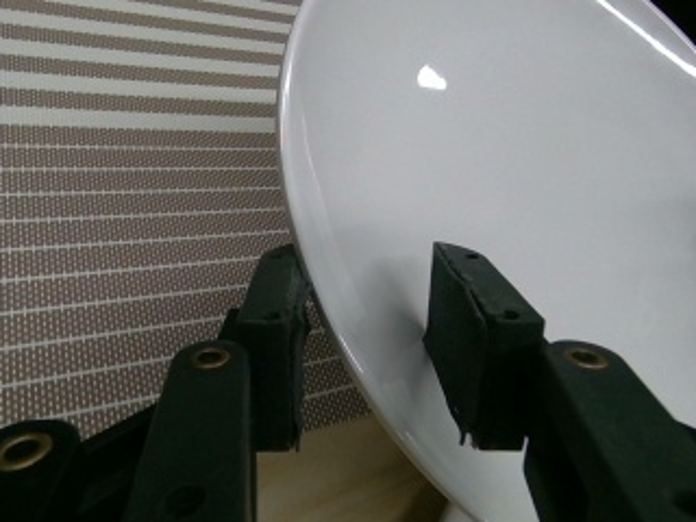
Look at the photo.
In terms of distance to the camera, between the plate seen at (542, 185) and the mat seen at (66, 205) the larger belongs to the mat.
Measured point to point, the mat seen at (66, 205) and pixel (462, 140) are 15 cm apart.
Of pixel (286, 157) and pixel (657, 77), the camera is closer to pixel (286, 157).
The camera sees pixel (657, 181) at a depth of 18 cm.
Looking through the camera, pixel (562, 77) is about 17 cm away.
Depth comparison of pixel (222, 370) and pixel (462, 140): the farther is pixel (462, 140).
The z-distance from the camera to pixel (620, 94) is 18 cm.
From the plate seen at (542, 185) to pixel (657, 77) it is 8 cm.
